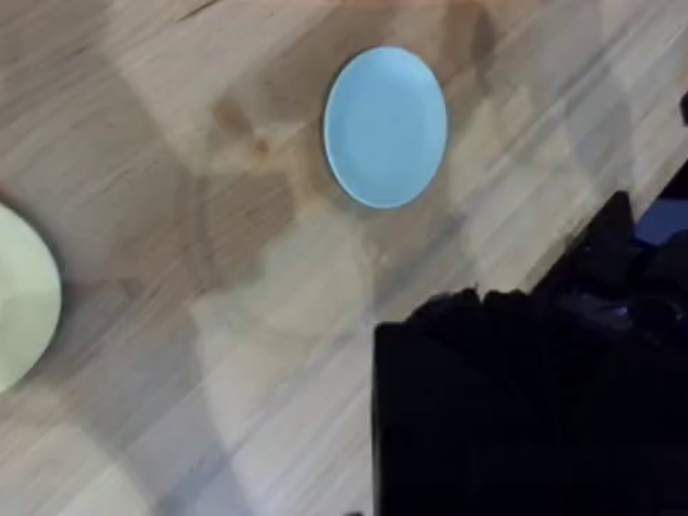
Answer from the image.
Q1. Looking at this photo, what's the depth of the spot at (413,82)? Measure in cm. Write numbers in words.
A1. Thirty-nine centimetres.

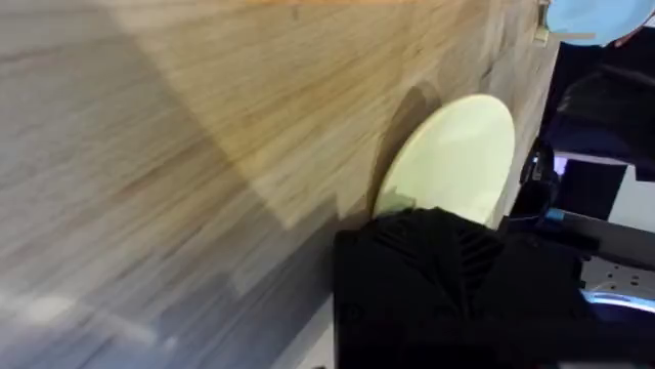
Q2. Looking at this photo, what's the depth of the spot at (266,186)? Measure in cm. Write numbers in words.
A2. Twelve centimetres.

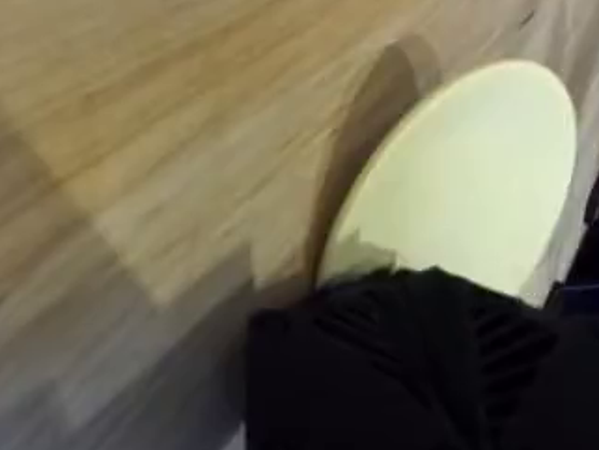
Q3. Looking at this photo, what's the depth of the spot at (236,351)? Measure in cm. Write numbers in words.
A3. Sixteen centimetres.

